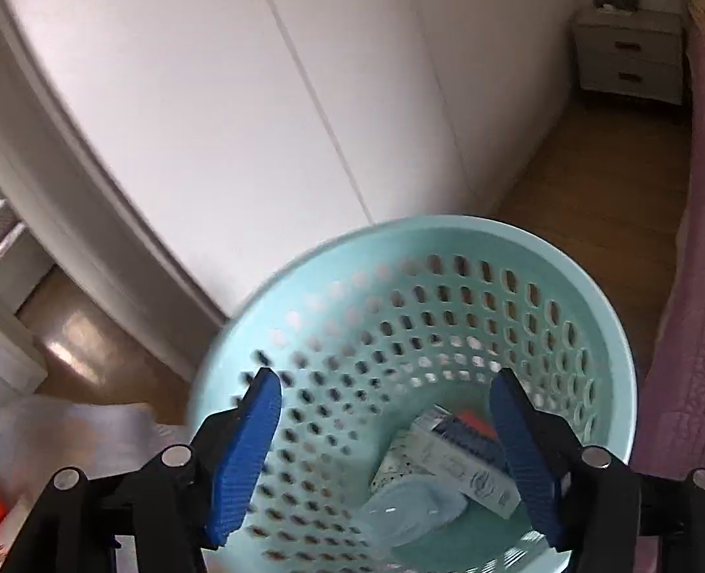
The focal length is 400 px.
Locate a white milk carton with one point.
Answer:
[455, 467]

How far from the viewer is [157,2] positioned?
0.390 meters

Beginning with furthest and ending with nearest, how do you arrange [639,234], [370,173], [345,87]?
[639,234], [370,173], [345,87]

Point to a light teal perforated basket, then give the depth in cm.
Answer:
(325, 287), 30.9 cm

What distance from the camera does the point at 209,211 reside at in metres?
0.561

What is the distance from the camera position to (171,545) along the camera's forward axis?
0.056 meters

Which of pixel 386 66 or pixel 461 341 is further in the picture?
pixel 386 66

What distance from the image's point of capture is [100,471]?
0.242m

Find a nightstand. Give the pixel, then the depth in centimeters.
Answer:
(629, 57), 114.0 centimeters

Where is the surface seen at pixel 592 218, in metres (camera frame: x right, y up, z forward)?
(0.732, 0.209, 1.068)

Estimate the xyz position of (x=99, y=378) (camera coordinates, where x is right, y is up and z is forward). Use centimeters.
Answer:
(-123.0, -44.3, 163.3)

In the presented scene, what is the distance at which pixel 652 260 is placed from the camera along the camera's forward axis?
883mm

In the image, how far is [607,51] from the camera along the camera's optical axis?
1.189 metres

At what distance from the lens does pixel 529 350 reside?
281 millimetres

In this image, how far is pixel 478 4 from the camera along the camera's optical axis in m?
0.861

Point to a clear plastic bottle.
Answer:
(413, 516)

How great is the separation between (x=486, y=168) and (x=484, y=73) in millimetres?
288

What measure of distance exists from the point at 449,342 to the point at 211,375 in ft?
0.655

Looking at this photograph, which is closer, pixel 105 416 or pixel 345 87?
pixel 105 416

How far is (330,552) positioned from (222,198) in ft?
1.620

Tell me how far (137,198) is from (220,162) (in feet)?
0.453
